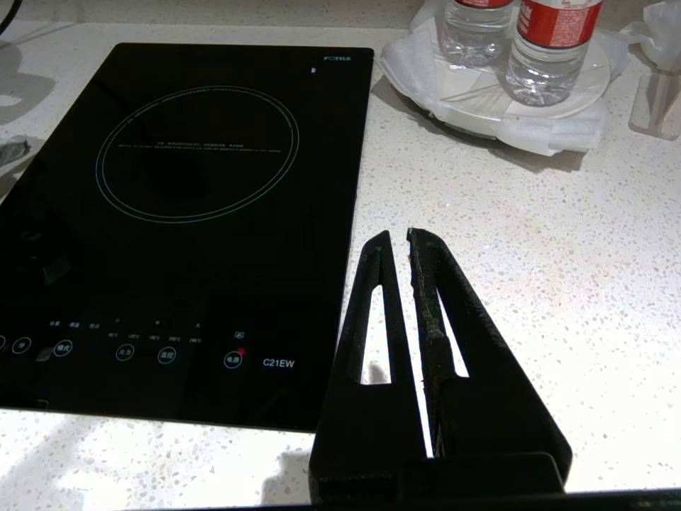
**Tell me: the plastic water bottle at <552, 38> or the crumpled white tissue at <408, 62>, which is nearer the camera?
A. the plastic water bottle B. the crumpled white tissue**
A.

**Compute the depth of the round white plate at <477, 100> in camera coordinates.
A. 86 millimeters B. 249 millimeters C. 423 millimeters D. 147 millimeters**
C.

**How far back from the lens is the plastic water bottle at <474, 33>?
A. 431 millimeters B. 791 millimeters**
A.

